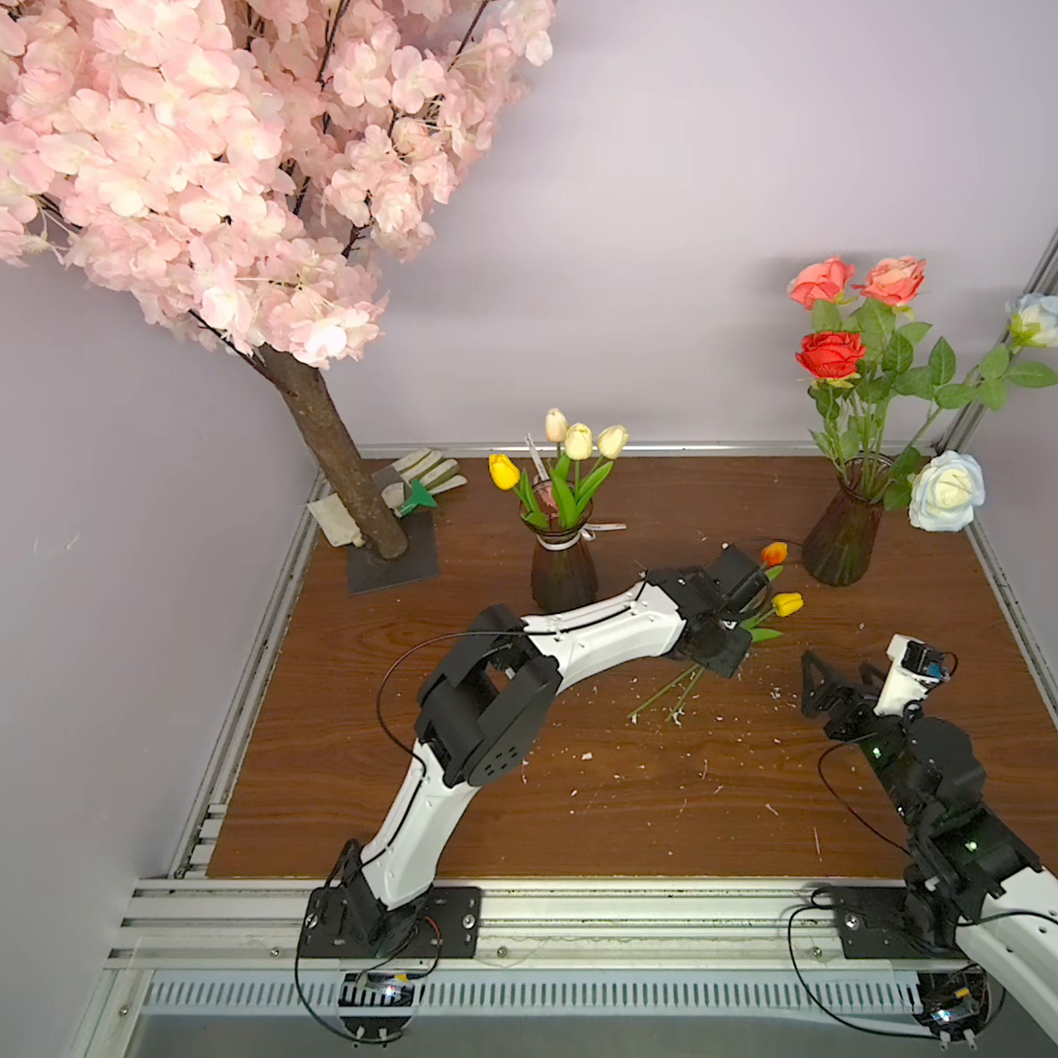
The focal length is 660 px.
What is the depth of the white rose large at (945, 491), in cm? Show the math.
Real span ≈ 8.9 cm
Edge pixels: (945, 450), (945, 532)
Span in pixels = 532 - 450 = 82 px
Distance from the camera = focal length × real span / span in pixels = 660 × 8.9 / 82 = 71.6 cm
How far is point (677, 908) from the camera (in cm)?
77.0
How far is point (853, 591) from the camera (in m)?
1.03
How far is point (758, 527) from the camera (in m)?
1.11
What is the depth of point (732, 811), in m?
0.83
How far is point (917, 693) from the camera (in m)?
0.71
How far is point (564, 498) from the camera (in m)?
0.86
